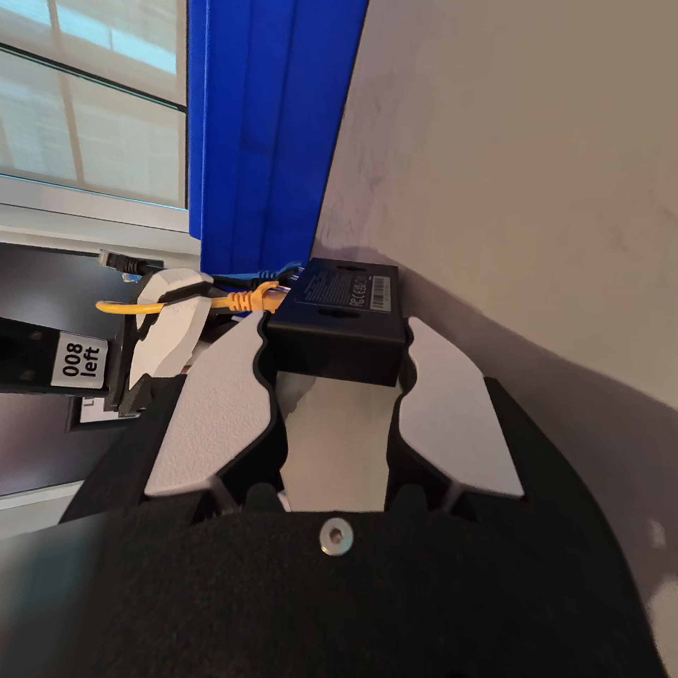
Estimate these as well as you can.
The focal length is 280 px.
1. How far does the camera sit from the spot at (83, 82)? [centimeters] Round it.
Estimated at 185 centimeters.
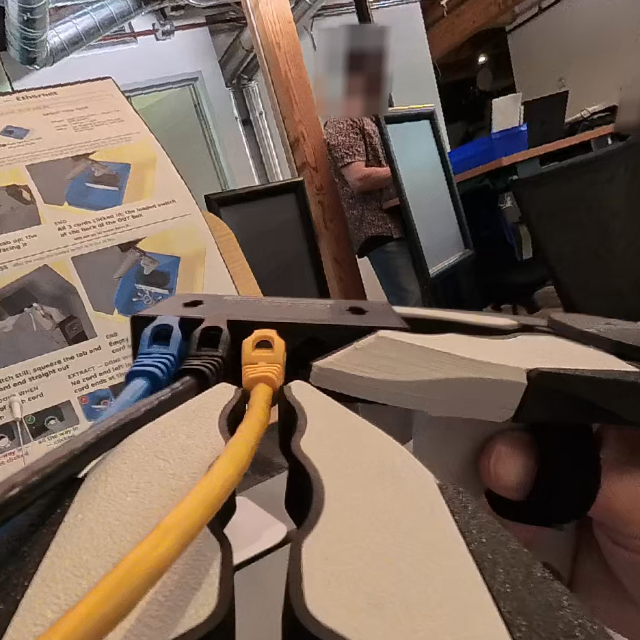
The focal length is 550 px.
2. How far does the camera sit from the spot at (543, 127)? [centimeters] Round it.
Estimated at 290 centimeters.
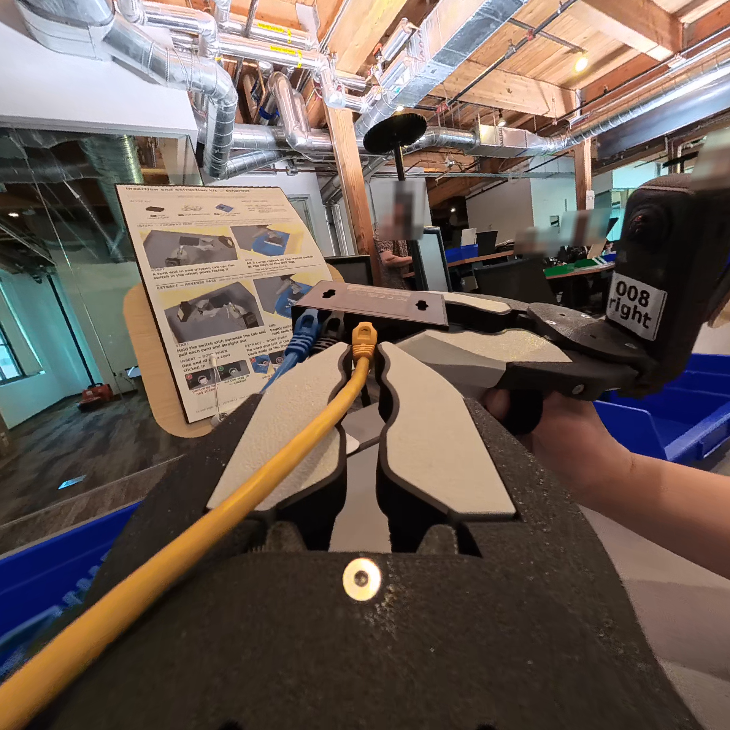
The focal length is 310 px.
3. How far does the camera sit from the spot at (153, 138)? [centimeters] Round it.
Estimated at 301 centimeters.
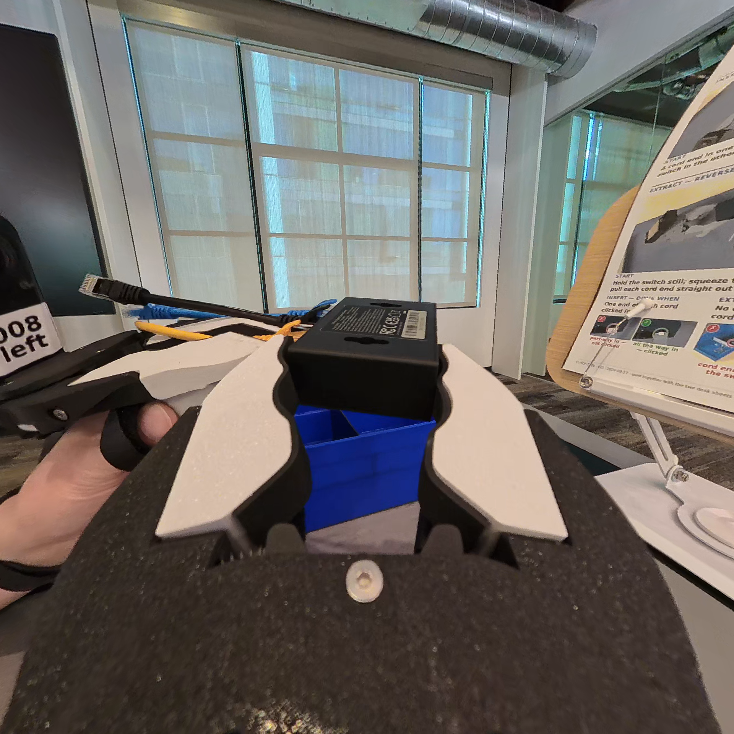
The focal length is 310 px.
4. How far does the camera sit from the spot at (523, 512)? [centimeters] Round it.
Estimated at 6 centimeters.
